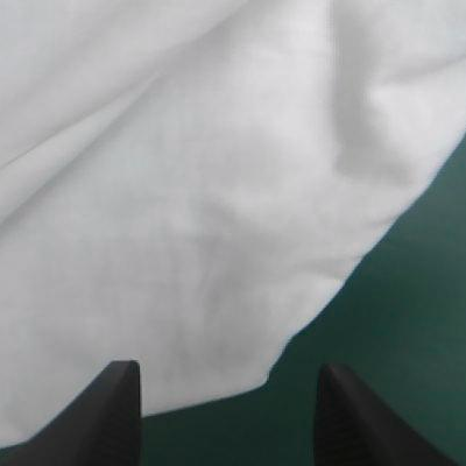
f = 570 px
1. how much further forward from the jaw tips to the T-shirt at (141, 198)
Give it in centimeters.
5.6 cm forward.
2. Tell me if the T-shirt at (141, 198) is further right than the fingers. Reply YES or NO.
NO.
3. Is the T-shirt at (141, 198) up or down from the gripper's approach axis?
Up.
